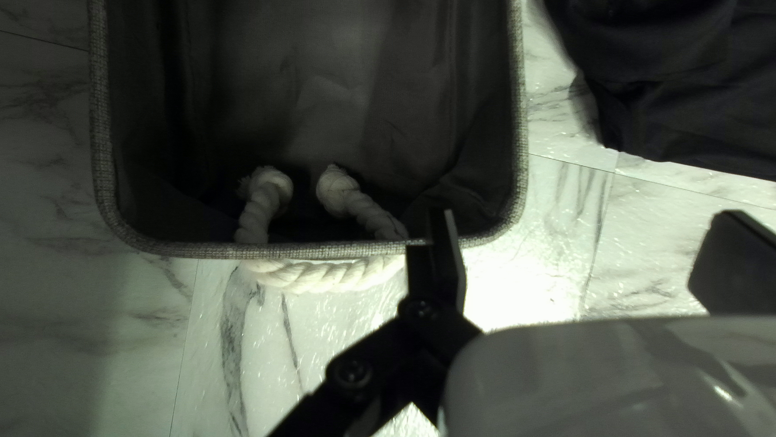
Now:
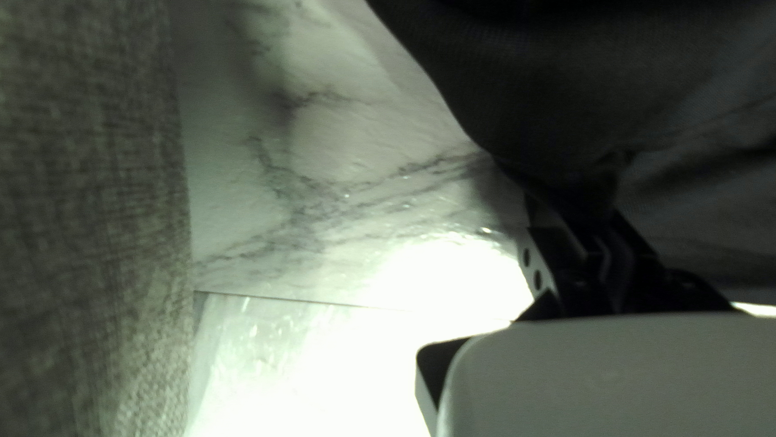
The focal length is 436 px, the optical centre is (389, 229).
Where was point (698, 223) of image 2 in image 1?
[693, 116]
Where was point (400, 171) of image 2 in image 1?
[555, 90]
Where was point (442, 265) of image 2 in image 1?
[572, 137]
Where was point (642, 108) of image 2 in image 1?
[663, 54]
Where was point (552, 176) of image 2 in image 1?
[626, 86]
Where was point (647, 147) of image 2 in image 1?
[666, 73]
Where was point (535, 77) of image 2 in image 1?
[621, 40]
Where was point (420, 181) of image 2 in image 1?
[564, 95]
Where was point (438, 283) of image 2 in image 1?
[570, 146]
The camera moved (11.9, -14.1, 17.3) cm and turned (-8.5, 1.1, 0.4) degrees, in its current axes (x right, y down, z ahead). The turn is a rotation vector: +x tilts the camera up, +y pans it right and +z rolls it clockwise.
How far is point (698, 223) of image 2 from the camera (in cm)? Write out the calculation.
Match in image 1: (693, 116)
Lens distortion: small
With the camera's turn undone = (693, 116) rotated by (8.5, -1.1, -0.4) degrees = (695, 44)
Shift in y = 44 − 223 = -179 px
Pixels from centre = 44 − 229 = -185 px
Depth = (focal length × move down − pixels from centre × move ahead) ÷ shift = (436 × (-14.1) − (-185) × 17.3) ÷ (-179) = (-6147.6 − (-3200.5)) ÷ (-179) = -2947.1 ÷ (-179) = 16.5 cm
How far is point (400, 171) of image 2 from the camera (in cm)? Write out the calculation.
Match in image 1: (555, 90)
Lens distortion: small
With the camera's turn undone = (555, 90) rotated by (8.5, -1.1, -0.4) degrees = (554, 15)
Shift in y = 15 − 171 = -156 px
Pixels from centre = 15 − 229 = -214 px
Depth = (focal length × move down − pixels from centre × move ahead) ÷ shift = (436 × (-14.1) − (-214) × 17.3) ÷ (-156) = (-6147.6 − (-3702.2)) ÷ (-156) = -2445.4 ÷ (-156) = 15.7 cm
